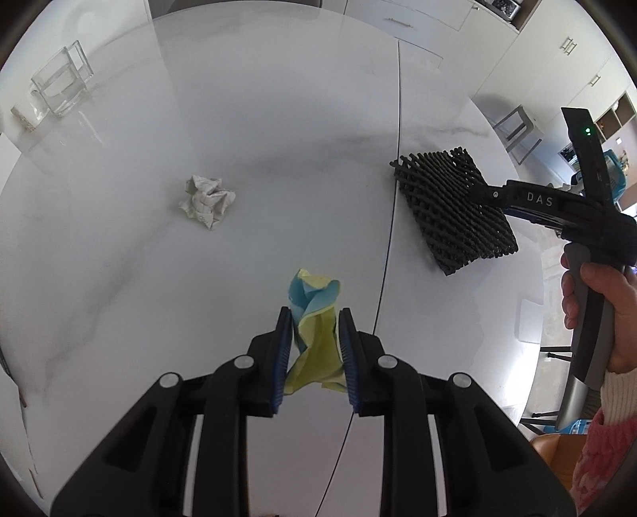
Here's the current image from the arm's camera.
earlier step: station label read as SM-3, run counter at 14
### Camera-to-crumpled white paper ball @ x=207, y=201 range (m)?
Approximately 0.160 metres.

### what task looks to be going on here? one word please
cleaning

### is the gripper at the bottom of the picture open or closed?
it's partly closed around something.

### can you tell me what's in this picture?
a black gripper holds a crumpled yellow and blue piece over a white marbled round table, with a crumpled white piece of paper, clear glassware and another hand-held gripper holding a dark mesh item.

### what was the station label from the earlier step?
it was SM-3

